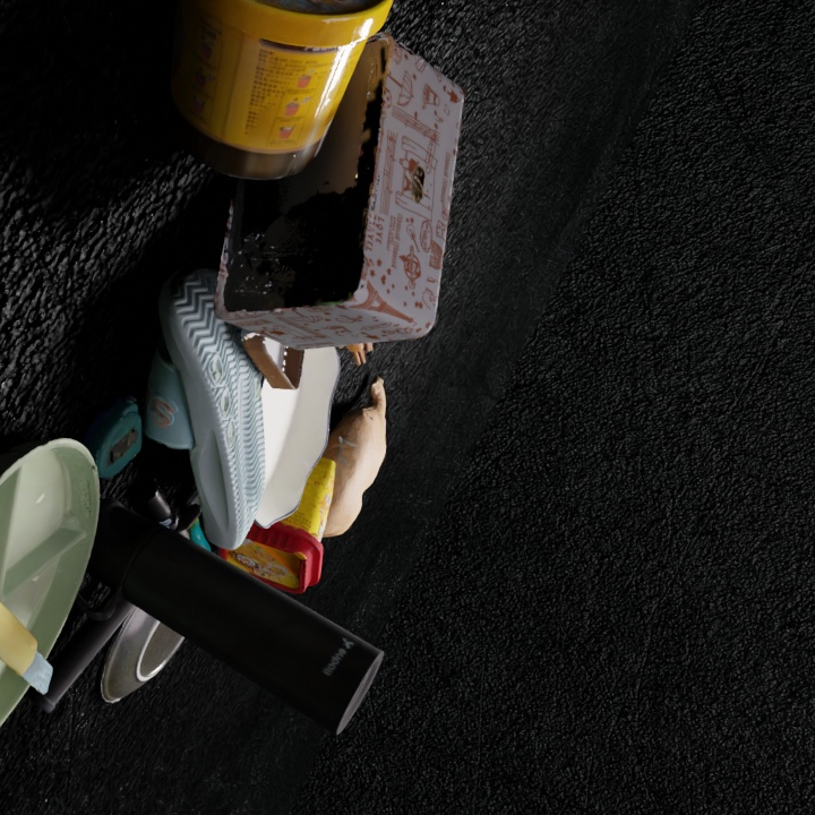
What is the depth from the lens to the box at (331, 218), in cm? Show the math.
Edges: (369, 40), (369, 351)
Physical span across the view ~ 21.6 cm
Span in the image = 351 - 40 = 311 px
Focal length ~ 1040 px
Depth = focal length * physical span / span in the image = 1040 * 21.6 / 311 = 72.2 cm
